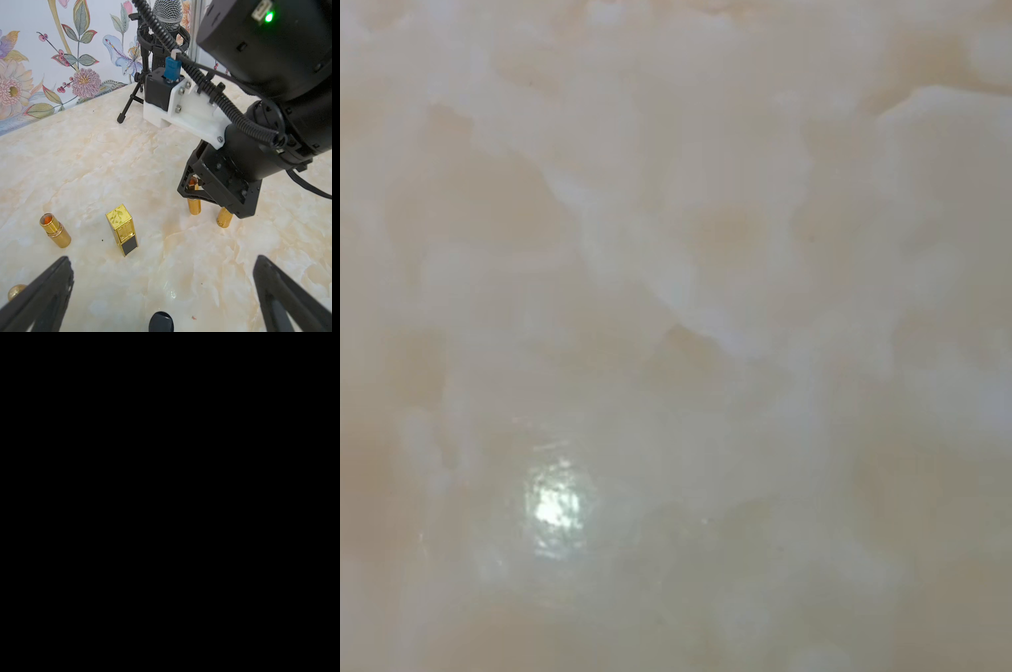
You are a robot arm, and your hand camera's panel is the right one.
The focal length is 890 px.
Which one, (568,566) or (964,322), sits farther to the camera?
(964,322)

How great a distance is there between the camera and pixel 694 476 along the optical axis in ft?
0.524

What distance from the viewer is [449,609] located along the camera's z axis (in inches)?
5.66

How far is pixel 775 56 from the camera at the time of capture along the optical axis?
179 millimetres

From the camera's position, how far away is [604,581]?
0.152m

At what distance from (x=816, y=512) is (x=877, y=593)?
1.6cm

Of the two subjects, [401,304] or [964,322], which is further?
[964,322]

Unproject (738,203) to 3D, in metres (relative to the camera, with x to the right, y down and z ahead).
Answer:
(0.009, -0.022, 0.172)

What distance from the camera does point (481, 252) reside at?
15.7 cm

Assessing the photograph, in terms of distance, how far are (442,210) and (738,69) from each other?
5.9 cm

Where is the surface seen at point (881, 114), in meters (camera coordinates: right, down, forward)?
(0.033, -0.036, 0.182)

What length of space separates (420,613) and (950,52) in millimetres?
134

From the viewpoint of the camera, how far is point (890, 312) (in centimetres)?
17.5

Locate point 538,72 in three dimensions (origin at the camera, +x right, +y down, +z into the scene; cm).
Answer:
(-2.6, -4.5, 16.7)

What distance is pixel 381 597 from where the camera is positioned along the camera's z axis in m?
0.141

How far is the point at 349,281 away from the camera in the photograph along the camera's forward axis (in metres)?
0.150

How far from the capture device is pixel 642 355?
0.162 m

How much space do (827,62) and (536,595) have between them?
10.4 cm

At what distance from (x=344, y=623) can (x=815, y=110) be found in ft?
0.392

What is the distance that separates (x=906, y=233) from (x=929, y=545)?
5.1 cm
